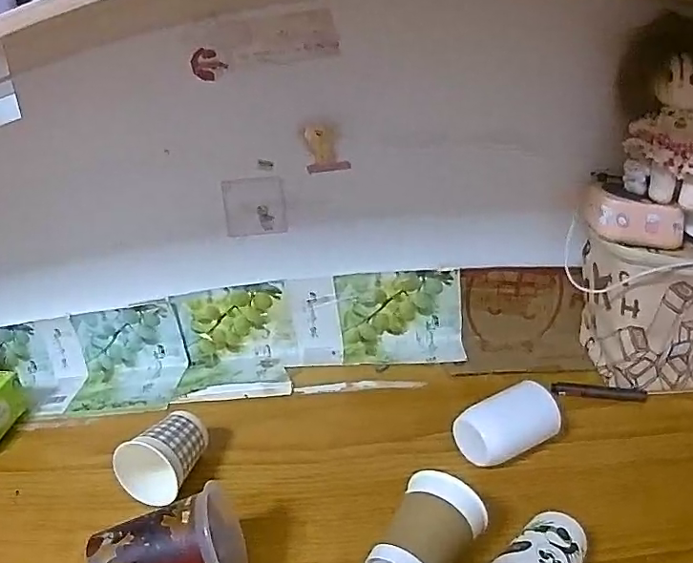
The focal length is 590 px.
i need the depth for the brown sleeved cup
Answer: Roughly 38cm
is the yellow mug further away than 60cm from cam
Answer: I can't spot any yellow mug.
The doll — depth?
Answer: Roughly 54cm
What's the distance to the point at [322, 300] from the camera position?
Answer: Roughly 74cm
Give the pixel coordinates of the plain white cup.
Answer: [506, 424]
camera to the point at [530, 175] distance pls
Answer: Roughly 67cm
